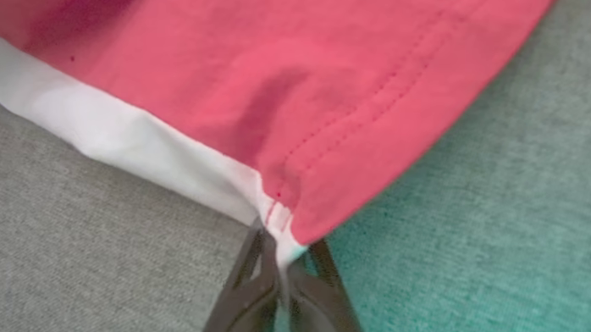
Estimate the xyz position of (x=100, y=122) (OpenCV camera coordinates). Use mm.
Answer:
(-55, -12, 116)

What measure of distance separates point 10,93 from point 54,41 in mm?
22

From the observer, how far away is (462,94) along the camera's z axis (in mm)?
95

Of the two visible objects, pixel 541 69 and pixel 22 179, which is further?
pixel 22 179

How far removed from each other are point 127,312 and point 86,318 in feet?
0.04

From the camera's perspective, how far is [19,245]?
0.12m

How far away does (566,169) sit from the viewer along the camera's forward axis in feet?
0.30

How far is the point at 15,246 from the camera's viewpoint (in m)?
0.12

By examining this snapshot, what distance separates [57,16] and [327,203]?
0.10 metres

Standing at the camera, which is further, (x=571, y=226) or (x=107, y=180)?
(x=107, y=180)

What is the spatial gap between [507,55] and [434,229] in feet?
0.14

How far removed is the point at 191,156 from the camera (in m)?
0.10

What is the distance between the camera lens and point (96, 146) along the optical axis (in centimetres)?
11.4

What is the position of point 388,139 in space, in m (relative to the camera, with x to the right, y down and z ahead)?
(0.020, -0.006, 0.092)

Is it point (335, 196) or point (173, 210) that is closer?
point (335, 196)

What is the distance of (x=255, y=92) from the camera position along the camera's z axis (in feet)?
0.34

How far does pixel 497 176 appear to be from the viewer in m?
0.09

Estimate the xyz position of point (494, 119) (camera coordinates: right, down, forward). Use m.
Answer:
(0.046, -0.010, 0.098)

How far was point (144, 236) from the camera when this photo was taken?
110mm

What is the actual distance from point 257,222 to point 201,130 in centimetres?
2.8

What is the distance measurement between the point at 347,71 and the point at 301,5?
2.6cm
